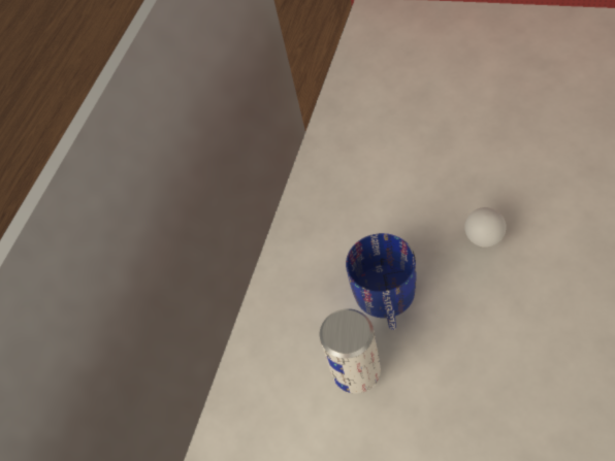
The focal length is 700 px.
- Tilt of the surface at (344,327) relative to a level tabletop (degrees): 0
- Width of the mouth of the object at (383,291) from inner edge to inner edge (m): 0.090
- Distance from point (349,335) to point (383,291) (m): 0.101
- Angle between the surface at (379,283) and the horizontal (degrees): 0
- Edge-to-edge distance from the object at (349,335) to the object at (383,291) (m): 0.032
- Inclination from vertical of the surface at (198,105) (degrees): 0
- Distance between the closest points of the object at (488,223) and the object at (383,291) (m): 0.094
